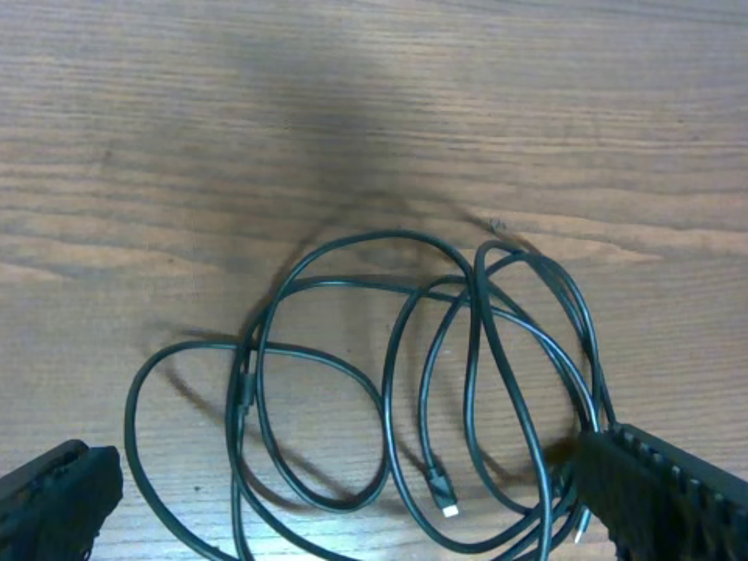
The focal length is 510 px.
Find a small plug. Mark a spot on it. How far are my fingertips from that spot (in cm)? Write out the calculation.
Where the fingertips would meet: at (340, 460), depth: about 9.5 cm
Small plug: at (440, 483), depth: about 27.8 cm
Ahead = object depth - fingertip depth = 27.8 - 9.5 = 18.3 cm
Right of the fingertips: about 5.3 cm
Down from the fingertips: about 7.8 cm
Total distance = sqrt(ahead^2 + right^2 + down^2) = sqrt(18.3^2 + 5.3^2 + 7.8^2) = 20.6 cm
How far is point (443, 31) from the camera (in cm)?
35.4
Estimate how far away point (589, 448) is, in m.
0.093
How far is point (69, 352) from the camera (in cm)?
26.8
